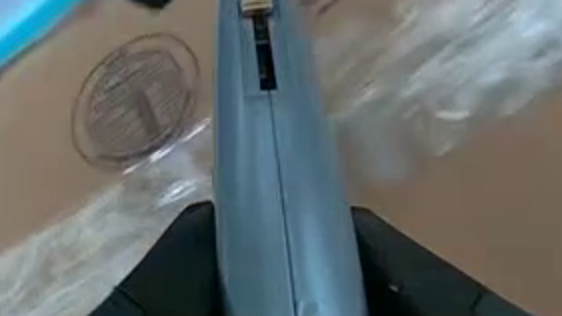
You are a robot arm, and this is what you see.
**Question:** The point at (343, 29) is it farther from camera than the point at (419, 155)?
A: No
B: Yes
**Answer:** B

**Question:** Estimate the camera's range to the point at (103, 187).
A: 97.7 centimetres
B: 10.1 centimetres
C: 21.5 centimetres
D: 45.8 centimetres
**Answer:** C

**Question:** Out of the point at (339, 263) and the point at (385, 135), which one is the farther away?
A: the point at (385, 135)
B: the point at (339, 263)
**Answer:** A

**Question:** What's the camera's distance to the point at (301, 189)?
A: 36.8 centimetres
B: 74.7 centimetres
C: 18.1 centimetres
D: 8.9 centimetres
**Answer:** D

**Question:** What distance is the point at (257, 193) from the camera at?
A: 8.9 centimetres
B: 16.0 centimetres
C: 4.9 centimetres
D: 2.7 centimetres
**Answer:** A

